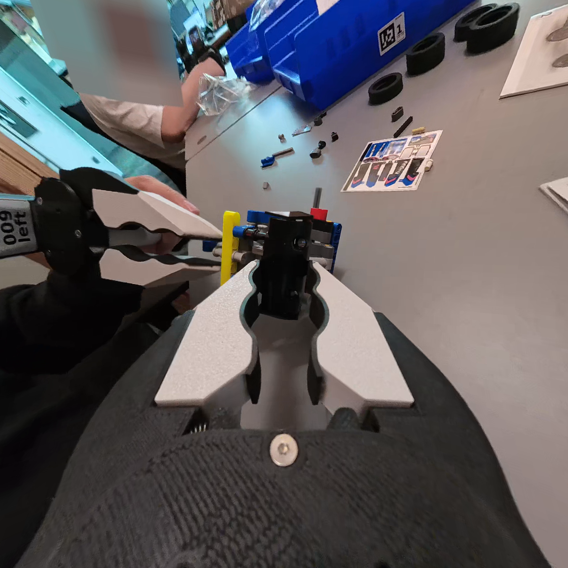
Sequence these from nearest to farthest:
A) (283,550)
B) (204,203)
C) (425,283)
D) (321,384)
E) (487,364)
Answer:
(283,550) < (321,384) < (487,364) < (425,283) < (204,203)

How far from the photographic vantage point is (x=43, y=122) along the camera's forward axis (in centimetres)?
349.1

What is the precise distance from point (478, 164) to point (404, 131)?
0.105 m

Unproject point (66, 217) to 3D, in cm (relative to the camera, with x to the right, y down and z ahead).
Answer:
(-16.1, -4.9, 17.6)

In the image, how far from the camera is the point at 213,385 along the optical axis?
0.066 meters

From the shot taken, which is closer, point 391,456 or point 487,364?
point 391,456

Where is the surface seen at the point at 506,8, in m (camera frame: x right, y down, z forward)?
(0.246, -0.304, 0.263)

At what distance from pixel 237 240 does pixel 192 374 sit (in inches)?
4.01

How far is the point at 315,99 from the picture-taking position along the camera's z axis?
0.385m

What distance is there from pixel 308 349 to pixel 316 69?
0.404 metres

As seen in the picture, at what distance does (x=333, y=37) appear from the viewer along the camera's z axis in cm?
33.0

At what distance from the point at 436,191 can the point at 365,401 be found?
0.217 metres

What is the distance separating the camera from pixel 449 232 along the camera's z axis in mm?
185

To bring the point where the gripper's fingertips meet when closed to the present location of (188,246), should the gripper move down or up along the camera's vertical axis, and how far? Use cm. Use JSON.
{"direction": "up", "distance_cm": 4.3}

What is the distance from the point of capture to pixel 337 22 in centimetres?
31.9

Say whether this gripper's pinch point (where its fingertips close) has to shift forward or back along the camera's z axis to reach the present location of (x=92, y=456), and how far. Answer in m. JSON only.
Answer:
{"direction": "back", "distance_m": 0.101}

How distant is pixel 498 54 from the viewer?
0.262 metres

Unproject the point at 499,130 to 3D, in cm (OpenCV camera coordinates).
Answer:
(19.1, -13.6, 21.1)

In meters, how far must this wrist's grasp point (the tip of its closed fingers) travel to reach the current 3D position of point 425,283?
0.106

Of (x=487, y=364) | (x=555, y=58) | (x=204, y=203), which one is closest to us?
(x=487, y=364)

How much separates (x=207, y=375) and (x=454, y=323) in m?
0.155

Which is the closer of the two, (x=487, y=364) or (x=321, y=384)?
(x=321, y=384)

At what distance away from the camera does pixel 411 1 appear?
326mm

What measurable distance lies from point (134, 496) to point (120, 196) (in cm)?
17.5

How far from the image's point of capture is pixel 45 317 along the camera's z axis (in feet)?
0.919

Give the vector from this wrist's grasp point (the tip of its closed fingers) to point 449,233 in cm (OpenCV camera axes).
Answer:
(12.9, -2.5, 3.2)

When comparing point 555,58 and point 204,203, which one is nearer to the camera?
point 555,58
